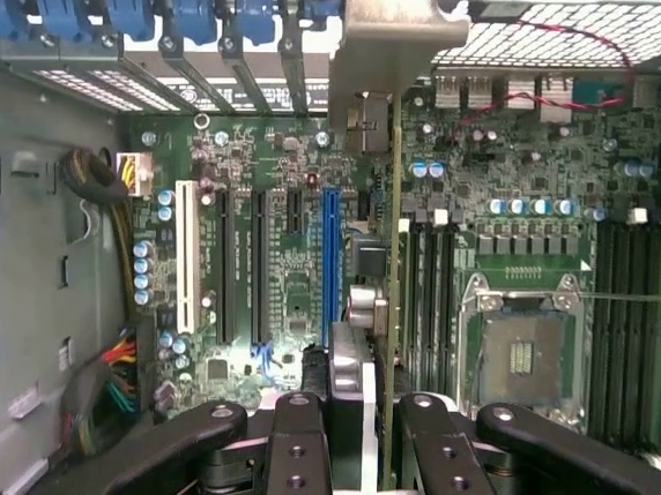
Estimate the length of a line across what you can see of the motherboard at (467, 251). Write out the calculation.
Physical size ≈ 30.5 cm
Endpoints: (136, 244), (656, 256)
Apparent size = √((656 - 136)² + (256 - 244)²) = 520 px
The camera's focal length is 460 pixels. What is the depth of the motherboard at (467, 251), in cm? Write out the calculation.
Depth = focal length × physical size / apparent size = 460 × 30.5 / 520 = 27.0 cm
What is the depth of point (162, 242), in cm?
26.3
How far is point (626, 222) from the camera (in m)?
0.258
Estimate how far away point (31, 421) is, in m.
0.184
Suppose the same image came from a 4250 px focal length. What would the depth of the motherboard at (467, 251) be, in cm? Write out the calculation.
Depth = focal length × physical size / apparent size = 4250 × 30.5 / 520 = 249.3 cm
